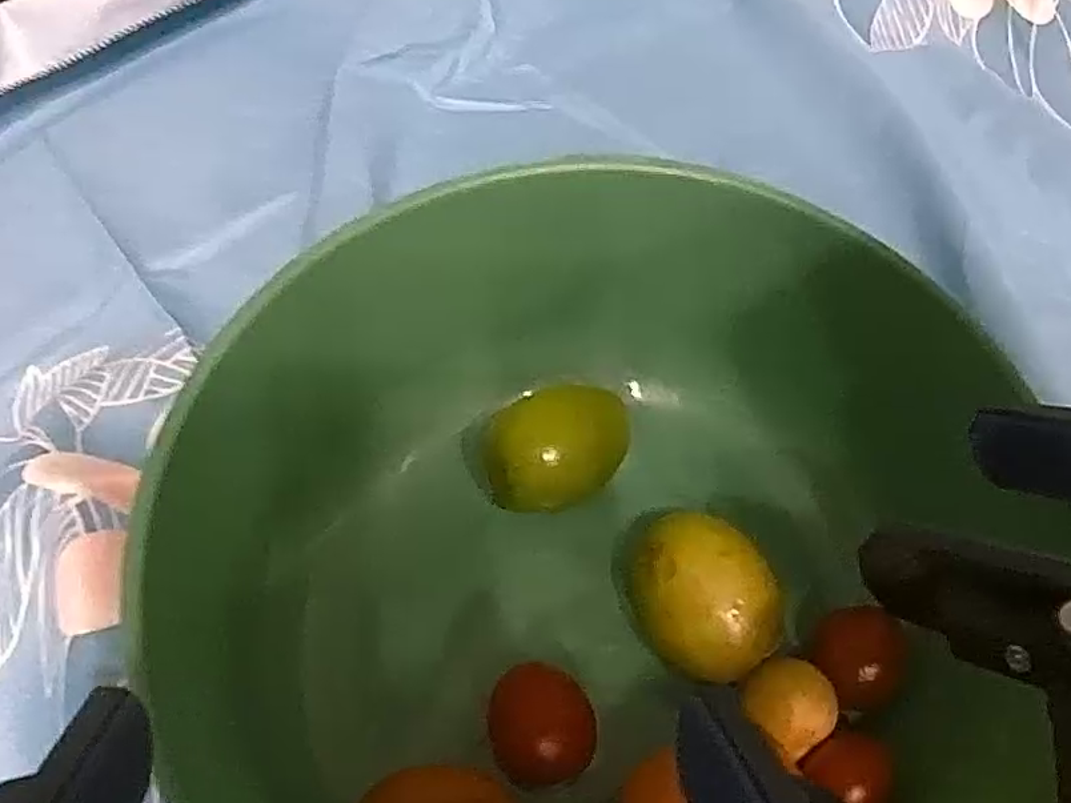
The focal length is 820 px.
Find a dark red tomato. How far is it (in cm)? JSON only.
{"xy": [542, 730], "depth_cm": 18.6}
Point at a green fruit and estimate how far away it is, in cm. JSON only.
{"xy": [557, 441], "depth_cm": 21.6}
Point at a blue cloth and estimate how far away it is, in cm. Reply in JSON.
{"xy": [55, 225], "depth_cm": 32.0}
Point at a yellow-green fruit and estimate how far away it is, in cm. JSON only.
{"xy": [705, 598], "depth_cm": 18.8}
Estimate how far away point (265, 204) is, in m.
0.310
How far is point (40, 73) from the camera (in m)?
0.365
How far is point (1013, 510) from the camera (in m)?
0.159
